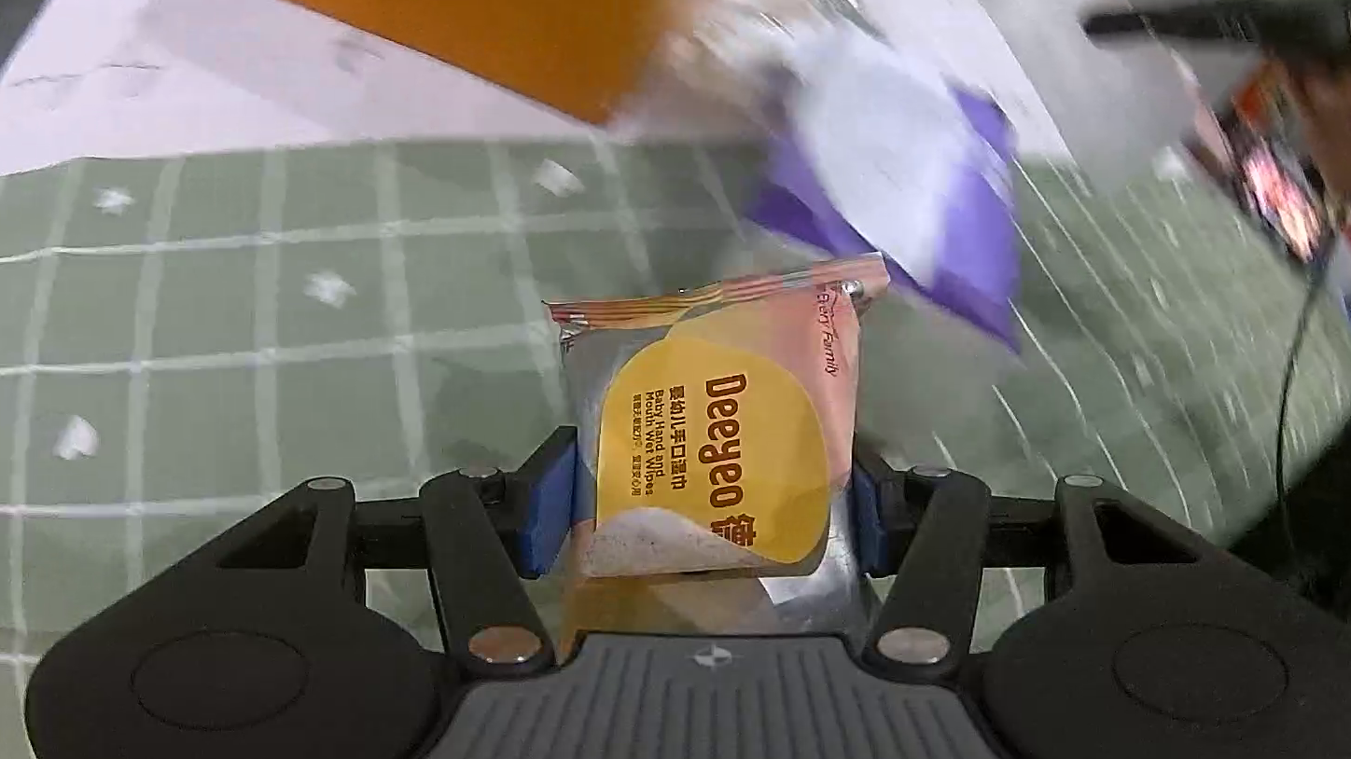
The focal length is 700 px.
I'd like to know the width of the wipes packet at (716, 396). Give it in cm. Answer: 5.5 cm
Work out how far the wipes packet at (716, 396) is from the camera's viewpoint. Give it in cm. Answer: 13.7 cm
